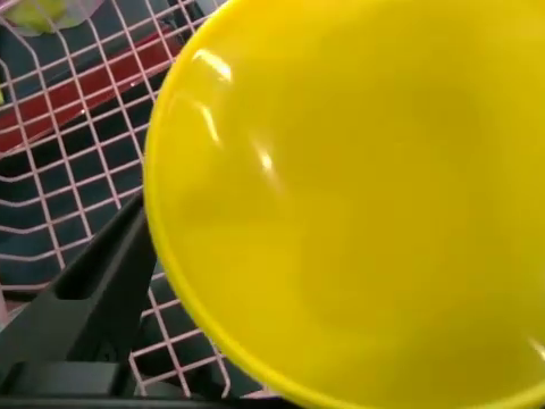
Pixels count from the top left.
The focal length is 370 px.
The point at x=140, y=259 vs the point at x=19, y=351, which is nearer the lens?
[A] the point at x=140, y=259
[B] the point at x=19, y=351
B
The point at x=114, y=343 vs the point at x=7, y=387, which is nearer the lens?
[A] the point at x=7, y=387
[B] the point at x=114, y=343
A
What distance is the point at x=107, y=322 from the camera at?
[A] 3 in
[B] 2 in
A
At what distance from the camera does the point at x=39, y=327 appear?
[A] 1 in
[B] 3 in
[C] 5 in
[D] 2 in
B
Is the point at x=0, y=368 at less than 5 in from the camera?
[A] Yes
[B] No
A
